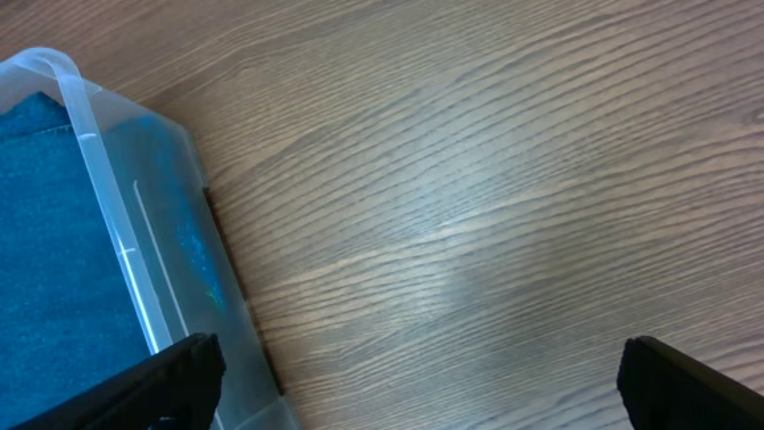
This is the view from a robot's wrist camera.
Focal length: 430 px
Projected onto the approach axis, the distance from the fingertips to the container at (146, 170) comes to 9.1 inches.
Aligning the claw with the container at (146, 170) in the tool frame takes 8.2 inches left and 1.7 inches down.
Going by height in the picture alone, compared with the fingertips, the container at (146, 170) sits higher.
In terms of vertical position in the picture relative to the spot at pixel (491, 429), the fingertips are further up.
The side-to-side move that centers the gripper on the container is 8.2 inches left.
